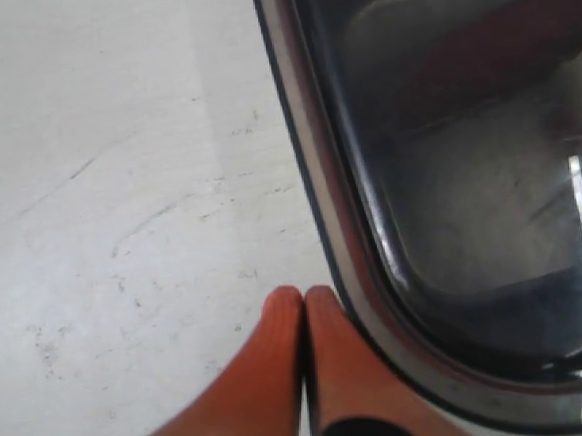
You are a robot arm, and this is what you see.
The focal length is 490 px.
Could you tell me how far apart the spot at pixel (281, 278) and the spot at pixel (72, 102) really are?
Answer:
Around 109 millimeters.
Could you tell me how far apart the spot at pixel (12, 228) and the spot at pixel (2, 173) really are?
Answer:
Around 22 millimeters.
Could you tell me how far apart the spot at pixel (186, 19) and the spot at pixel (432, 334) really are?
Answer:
Around 152 millimeters.
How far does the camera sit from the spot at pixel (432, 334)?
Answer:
Around 170 millimeters.
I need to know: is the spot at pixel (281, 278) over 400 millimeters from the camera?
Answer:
No.
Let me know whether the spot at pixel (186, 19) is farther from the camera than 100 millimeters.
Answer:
Yes.
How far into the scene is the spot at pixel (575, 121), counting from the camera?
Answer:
Around 171 millimeters.
